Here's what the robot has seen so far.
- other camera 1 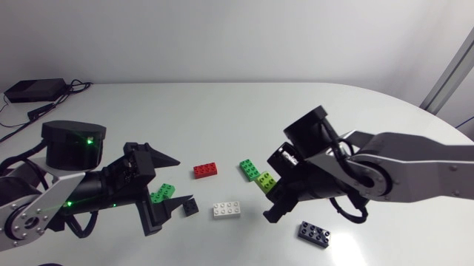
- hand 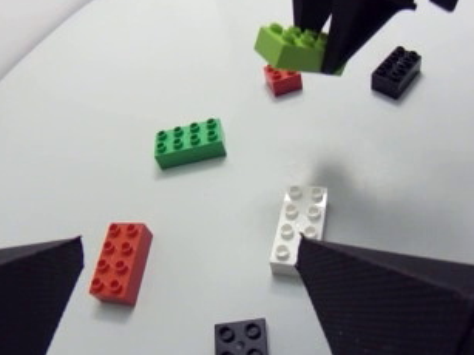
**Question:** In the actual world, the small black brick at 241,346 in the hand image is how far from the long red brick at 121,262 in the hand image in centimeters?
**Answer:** 10.8 cm

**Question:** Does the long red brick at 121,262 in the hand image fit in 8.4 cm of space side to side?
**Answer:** yes

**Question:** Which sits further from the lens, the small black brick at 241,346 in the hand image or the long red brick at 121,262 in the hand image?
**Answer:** the long red brick

